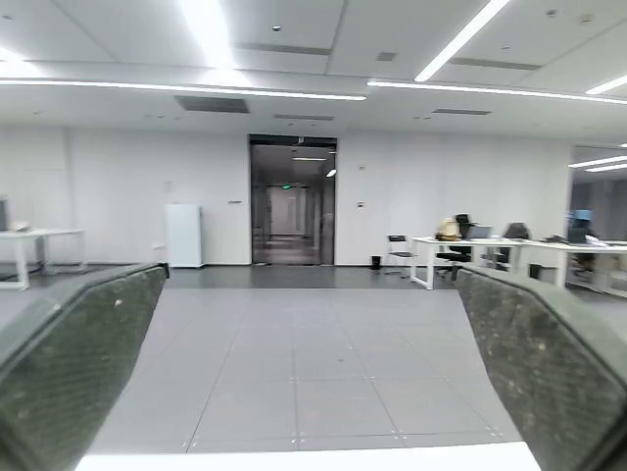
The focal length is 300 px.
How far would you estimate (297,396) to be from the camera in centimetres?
162.5

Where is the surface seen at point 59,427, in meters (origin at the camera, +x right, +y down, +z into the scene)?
(-0.052, 0.036, 0.061)

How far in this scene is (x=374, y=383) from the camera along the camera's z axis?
5.805 ft

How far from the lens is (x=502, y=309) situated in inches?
2.95

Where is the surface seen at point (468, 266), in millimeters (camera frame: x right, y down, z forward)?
(49, 4, 92)

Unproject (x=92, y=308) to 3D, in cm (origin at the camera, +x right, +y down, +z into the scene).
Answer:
(-5.0, 1.3, 6.8)

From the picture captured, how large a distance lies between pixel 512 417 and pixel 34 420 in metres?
0.105

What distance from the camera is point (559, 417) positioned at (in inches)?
2.44

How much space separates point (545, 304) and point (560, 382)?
16 mm

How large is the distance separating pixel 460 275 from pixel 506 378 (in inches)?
1.23

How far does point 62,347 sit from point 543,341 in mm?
102

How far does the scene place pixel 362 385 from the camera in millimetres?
1744

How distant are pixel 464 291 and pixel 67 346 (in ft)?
0.337

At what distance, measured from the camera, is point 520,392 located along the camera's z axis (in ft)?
0.231

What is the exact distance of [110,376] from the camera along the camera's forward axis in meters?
0.074

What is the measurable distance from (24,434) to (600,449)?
10.7cm

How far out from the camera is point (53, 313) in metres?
0.060

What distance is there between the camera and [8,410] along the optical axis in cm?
5.1
